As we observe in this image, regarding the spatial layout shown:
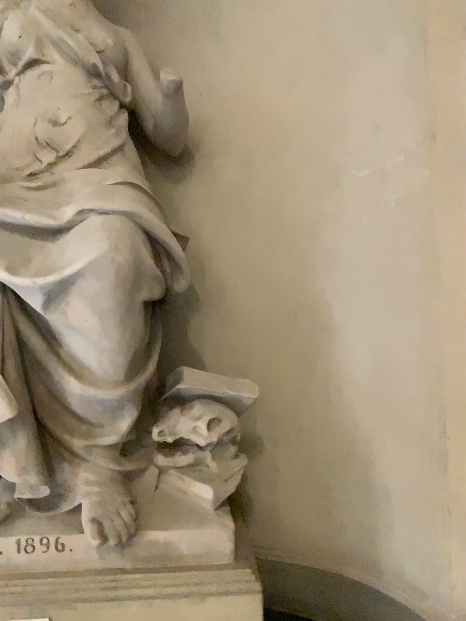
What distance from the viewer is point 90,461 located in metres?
1.99

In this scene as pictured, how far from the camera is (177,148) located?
107 inches

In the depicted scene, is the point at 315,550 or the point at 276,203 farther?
the point at 276,203

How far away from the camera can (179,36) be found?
309 centimetres

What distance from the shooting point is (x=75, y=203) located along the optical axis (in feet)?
6.15

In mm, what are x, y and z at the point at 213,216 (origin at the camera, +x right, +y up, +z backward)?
(-116, 530, -2951)

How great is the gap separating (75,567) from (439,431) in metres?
1.46

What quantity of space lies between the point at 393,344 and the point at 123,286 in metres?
1.22

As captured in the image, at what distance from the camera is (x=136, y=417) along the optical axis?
2.26m

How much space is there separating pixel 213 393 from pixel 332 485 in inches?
32.5

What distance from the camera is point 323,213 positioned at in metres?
2.66

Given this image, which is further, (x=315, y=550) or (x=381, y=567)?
(x=315, y=550)

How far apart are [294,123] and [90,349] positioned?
1.72 metres

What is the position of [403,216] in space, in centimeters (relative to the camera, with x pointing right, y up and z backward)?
(73, 40, -224)

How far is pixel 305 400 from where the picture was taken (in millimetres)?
2650

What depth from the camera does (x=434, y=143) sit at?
211 centimetres

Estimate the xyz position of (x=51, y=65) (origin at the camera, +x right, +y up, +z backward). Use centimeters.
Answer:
(-84, 112, -237)

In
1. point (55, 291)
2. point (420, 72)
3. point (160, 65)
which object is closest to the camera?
point (55, 291)

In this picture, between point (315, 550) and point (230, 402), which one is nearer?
point (230, 402)

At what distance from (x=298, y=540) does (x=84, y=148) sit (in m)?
2.15

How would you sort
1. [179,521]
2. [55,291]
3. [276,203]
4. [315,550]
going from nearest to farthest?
1. [55,291]
2. [179,521]
3. [315,550]
4. [276,203]

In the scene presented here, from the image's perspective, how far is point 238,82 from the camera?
117 inches

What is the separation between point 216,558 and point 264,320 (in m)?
1.25
